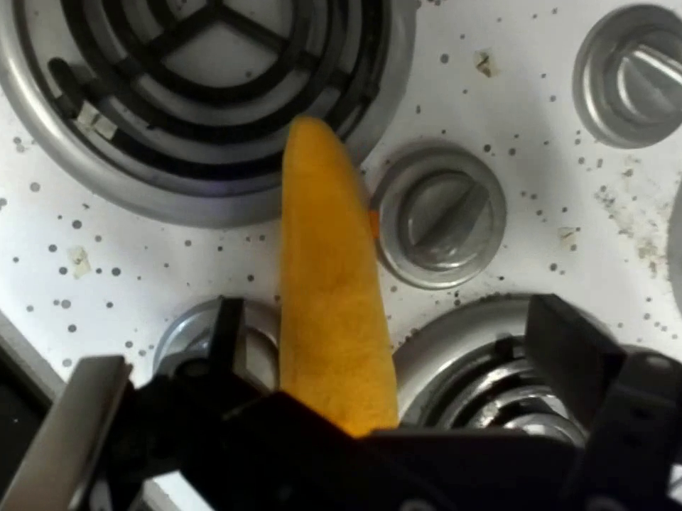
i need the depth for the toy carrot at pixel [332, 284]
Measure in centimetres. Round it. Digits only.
15
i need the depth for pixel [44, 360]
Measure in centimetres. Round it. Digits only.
17
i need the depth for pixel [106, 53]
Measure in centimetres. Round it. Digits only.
16
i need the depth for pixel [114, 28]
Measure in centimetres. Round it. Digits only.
15
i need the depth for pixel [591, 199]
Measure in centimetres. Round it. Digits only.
22
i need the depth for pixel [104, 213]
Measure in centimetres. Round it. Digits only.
17
